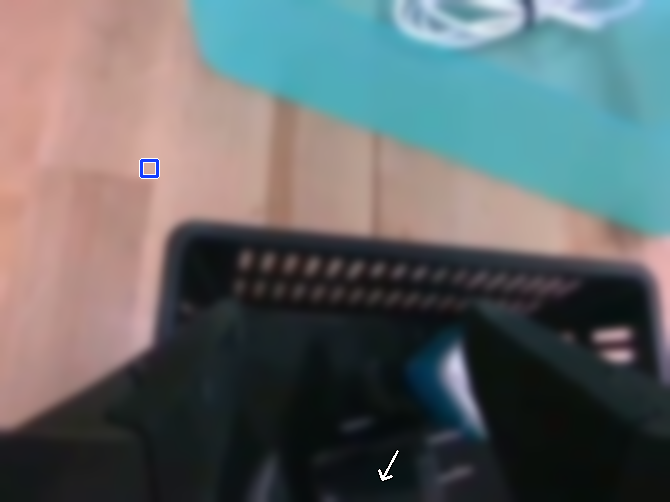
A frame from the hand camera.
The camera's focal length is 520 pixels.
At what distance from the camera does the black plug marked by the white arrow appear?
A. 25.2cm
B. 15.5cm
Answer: B.
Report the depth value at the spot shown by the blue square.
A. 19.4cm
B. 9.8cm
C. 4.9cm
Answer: A.
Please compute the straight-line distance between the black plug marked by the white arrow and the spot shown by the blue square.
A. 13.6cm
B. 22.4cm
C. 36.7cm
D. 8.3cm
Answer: A.
